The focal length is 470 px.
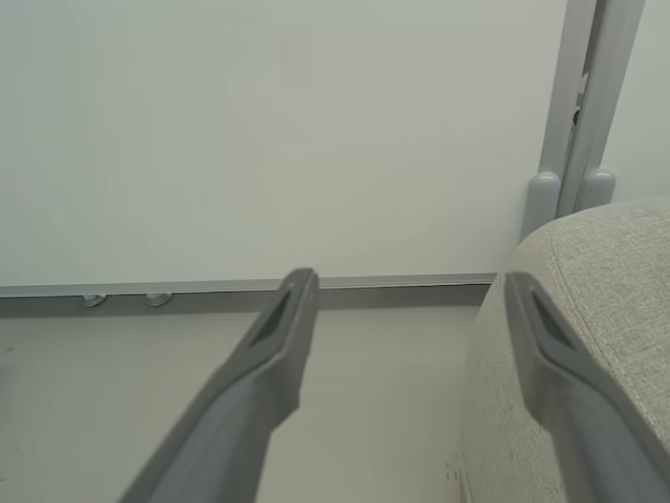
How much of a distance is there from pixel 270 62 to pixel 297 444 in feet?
1.401

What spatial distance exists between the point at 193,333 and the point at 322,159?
33.4cm

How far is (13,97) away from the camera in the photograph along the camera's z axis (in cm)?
55.4

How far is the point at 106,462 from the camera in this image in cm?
56.4

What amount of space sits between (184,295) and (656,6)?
0.745 m

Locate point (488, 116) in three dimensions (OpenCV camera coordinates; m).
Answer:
(0.177, -0.156, 0.521)

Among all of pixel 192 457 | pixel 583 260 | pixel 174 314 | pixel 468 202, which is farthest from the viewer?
pixel 174 314

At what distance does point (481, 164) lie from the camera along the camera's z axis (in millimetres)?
554

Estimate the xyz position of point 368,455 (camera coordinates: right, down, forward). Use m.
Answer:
(0.039, 0.229, 0.527)

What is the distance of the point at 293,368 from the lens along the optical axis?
92 mm

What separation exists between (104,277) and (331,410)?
37.3 centimetres

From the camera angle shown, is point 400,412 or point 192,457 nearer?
point 192,457

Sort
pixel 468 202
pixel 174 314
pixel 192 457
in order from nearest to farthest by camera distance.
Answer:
pixel 192 457 < pixel 468 202 < pixel 174 314

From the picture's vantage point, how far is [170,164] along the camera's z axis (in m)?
0.589

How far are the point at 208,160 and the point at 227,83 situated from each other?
9.8 centimetres

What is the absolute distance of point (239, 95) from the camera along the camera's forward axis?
1.749 feet

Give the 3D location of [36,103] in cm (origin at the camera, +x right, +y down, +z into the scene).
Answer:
(-33.1, -16.5, 55.7)

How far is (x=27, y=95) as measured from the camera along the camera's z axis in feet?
1.813

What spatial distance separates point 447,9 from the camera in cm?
46.4

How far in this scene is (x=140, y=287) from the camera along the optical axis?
0.705 metres

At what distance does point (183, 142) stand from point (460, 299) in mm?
444

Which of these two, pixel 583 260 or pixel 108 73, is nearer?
pixel 583 260

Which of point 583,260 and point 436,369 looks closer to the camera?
point 583,260
